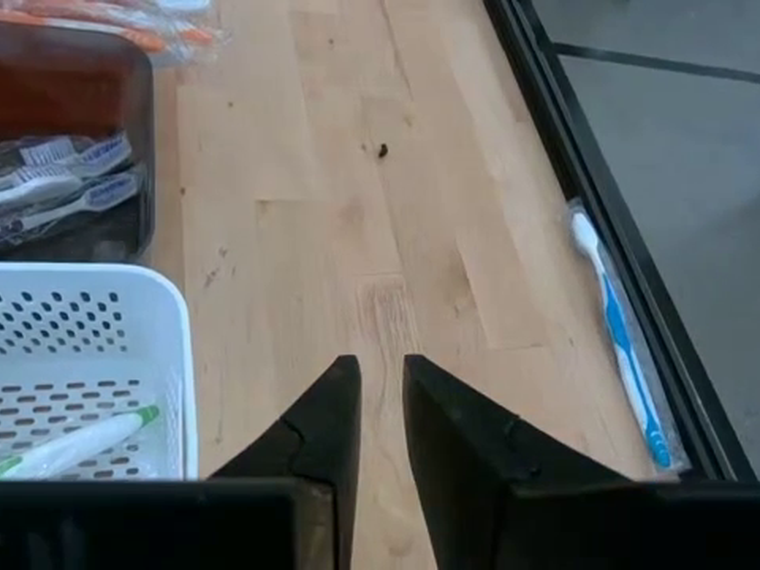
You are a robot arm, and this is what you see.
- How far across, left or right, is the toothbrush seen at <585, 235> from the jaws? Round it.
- 18 cm right
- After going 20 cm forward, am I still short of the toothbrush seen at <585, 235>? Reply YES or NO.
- YES
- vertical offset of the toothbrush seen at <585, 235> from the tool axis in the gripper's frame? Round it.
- 4 cm down
